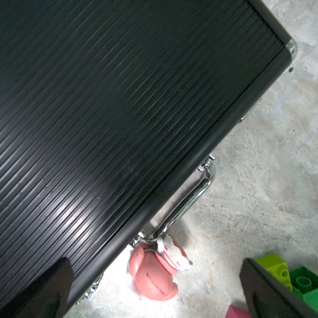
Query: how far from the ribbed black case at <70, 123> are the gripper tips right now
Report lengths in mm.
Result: 103mm
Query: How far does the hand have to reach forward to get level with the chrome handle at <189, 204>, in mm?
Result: 87mm
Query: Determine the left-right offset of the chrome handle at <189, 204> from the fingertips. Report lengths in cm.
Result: 3.5cm to the right
